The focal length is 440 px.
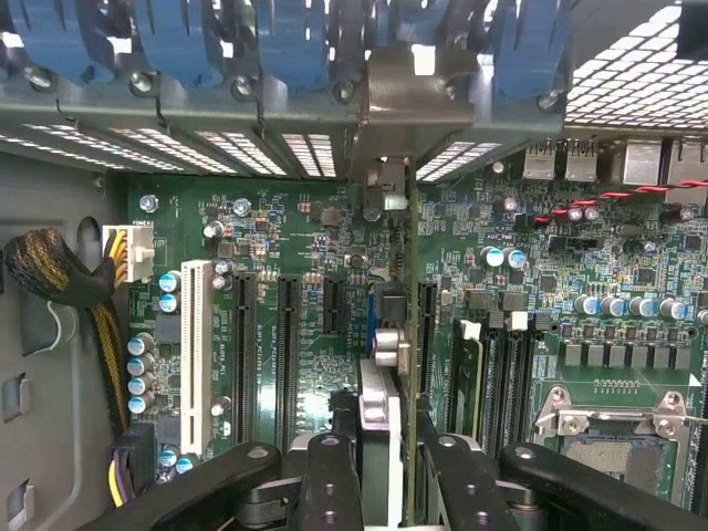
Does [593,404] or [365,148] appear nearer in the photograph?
[365,148]

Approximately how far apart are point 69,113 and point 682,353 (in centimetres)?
25.0

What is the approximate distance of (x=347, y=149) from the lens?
0.122 m

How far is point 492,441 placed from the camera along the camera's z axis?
206 millimetres

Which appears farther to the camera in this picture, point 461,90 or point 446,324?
point 446,324

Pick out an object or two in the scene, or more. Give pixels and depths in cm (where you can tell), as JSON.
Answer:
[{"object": "motherboard", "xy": [277, 221], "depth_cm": 19.7}, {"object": "gpu", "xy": [391, 443]}]

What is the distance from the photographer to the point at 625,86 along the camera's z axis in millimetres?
119

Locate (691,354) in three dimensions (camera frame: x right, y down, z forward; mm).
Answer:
(162, 40, 206)

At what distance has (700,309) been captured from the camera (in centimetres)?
20.4

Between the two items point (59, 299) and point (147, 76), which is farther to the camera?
point (59, 299)

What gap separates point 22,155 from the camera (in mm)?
134

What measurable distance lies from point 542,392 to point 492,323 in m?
0.052

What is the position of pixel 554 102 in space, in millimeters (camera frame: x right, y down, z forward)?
(41, -34, 88)

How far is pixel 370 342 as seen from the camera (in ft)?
0.647

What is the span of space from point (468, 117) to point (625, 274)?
0.157m

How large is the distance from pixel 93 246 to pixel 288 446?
0.409 ft

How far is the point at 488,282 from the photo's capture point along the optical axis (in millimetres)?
201

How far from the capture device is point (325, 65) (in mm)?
79
